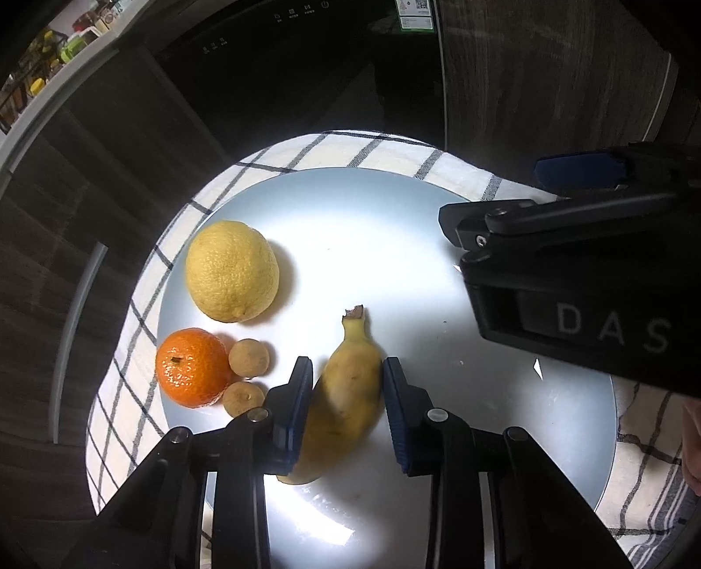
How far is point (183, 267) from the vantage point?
0.566 feet

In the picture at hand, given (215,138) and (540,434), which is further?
(215,138)

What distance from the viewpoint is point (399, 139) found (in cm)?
20.2

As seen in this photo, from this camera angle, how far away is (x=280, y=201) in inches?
7.01

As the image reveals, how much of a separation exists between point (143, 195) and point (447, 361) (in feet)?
2.387

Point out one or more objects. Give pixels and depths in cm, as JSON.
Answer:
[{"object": "checked cloth", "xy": [377, 148], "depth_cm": 20.3}, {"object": "small banana", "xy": [350, 394], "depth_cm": 10.7}, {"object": "pale round plate", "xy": [394, 227], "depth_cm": 15.6}, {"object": "lemon", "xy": [232, 271], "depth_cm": 12.3}]

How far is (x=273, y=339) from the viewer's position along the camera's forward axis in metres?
0.154

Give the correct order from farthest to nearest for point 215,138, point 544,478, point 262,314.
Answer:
point 215,138 > point 262,314 > point 544,478

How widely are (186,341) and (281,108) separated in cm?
51.7

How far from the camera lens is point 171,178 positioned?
0.562 m

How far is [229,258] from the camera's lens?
0.408 feet

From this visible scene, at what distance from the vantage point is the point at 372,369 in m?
0.115

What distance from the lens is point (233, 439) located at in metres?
0.062

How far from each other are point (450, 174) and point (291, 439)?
188 millimetres

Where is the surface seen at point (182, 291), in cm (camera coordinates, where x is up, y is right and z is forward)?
(-0.4, -12.1, 16.8)

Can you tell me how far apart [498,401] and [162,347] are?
184 millimetres

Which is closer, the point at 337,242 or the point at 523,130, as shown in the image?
the point at 337,242

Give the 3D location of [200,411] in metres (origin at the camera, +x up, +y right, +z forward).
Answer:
(-0.079, -0.094, 0.137)
